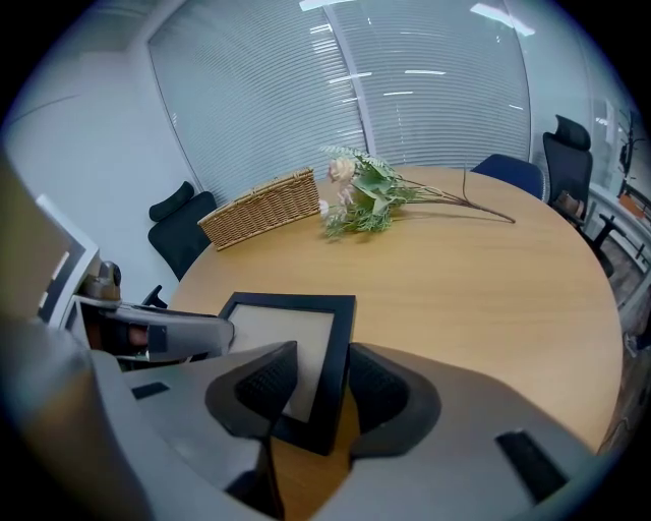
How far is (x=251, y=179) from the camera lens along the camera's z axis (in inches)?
29.17

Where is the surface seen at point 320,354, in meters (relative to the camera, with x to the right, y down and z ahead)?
(-0.004, 0.064, 0.100)

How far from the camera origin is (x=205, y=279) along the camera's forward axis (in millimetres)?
256

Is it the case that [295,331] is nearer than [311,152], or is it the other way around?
[295,331]

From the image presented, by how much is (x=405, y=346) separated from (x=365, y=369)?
38 mm

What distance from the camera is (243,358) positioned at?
6.8cm

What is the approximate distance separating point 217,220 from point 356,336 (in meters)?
0.369

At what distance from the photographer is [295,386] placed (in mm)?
100

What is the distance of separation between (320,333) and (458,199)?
25.8 centimetres

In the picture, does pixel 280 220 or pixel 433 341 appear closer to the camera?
pixel 433 341

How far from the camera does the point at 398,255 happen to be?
0.166 meters

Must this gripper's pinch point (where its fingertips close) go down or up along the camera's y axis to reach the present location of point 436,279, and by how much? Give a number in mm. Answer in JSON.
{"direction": "up", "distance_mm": 40}

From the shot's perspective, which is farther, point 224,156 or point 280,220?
point 224,156

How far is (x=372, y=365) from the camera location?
0.237 ft

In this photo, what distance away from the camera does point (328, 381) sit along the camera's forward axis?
0.087 m

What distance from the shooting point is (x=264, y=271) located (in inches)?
8.51

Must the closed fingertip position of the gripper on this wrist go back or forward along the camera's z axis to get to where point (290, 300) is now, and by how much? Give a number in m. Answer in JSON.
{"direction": "forward", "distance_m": 0.034}

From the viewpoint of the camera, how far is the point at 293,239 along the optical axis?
0.880ft

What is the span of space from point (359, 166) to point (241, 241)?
30.9cm

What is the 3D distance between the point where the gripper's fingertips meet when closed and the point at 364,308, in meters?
0.048

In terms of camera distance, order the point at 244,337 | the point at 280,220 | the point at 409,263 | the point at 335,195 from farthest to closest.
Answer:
the point at 335,195 → the point at 280,220 → the point at 409,263 → the point at 244,337

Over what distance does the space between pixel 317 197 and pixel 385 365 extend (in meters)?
0.329

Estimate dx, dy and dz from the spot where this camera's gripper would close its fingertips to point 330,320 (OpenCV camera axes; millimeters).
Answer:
(10, -9, 11)

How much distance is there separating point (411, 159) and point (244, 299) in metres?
0.875

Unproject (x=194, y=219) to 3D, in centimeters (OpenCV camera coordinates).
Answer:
(-77.6, -27.1, 71.6)

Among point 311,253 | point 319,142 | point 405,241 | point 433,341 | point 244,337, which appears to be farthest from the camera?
point 319,142

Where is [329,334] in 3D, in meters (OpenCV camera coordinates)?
(0.002, 0.052, 0.110)
